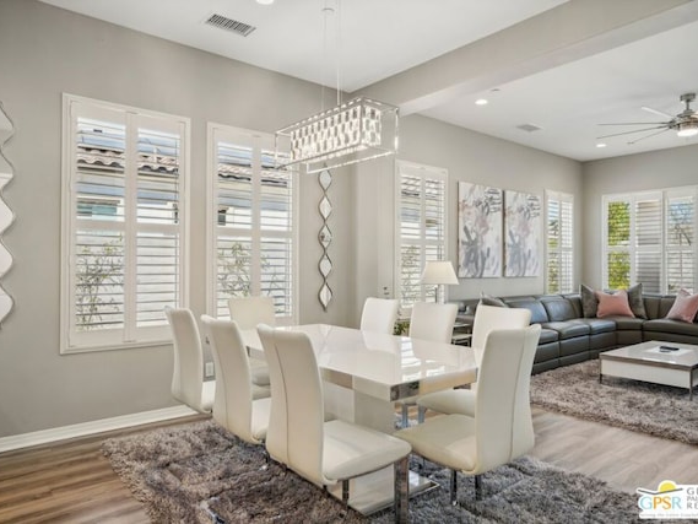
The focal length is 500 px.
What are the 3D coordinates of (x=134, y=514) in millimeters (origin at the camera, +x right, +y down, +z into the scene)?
(-1070, 1260, 2487)

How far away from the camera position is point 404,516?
224 centimetres

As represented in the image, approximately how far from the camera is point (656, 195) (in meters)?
7.57

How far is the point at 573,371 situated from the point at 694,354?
117 centimetres

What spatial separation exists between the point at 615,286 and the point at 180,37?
7.38 meters

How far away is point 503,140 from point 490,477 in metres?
5.37

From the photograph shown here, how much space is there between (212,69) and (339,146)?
1.92m

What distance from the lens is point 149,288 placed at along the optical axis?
395 cm

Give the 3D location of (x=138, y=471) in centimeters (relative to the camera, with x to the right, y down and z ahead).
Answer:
(-125, 124, 296)

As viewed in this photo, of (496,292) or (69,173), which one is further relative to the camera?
(496,292)

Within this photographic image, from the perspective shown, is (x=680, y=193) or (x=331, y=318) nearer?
(x=331, y=318)

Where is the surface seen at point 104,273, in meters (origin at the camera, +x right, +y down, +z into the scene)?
(-1.84, 0.08, 3.76)

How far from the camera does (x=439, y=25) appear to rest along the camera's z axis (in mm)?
3741

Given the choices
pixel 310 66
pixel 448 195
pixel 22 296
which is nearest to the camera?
pixel 22 296

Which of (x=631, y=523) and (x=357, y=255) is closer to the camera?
(x=631, y=523)

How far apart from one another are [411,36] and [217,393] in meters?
3.05

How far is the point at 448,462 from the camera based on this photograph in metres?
2.15

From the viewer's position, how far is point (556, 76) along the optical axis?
4699 millimetres

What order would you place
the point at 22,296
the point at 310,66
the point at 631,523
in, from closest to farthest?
1. the point at 631,523
2. the point at 22,296
3. the point at 310,66

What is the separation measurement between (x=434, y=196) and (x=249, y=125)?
2510mm

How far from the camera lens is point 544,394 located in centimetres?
458

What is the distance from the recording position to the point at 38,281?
3.51 metres

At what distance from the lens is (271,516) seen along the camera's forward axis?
243cm
